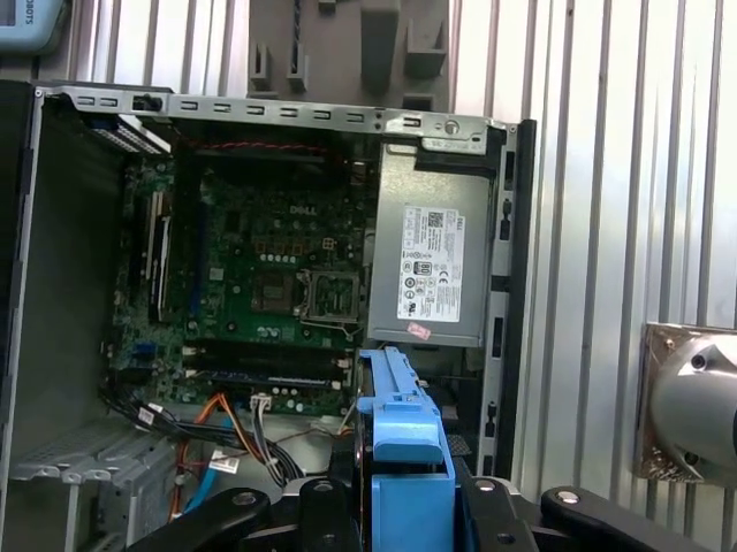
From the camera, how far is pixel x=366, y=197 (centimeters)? 45.5
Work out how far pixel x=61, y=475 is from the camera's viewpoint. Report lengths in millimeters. 309
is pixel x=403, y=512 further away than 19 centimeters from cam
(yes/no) No.
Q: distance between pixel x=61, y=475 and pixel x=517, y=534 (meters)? 0.334
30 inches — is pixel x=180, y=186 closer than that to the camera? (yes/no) Yes.
